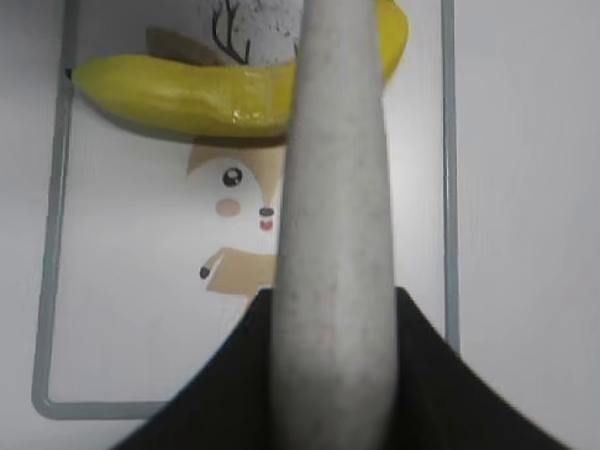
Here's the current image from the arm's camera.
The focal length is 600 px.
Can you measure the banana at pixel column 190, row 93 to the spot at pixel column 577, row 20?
23.6 centimetres.
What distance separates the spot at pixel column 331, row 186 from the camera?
8.8 centimetres.
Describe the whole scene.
A yellow, banana-like object lies across a white, grey-edged surface decorated with a cartoon deer-like animal. A long, blurry grey shape with dark parts at its base reaches up through the middle of the view and hides part of both. The area around the bordered surface is plain and pale grey.
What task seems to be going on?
The gripper seems to be picking up or placing something yellow that looks like a banana on a white surface with a grey border.
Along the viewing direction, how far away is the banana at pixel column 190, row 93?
31.3 centimetres.
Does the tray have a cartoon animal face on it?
Yes, part of a cartoon animal face shows on its white surface.
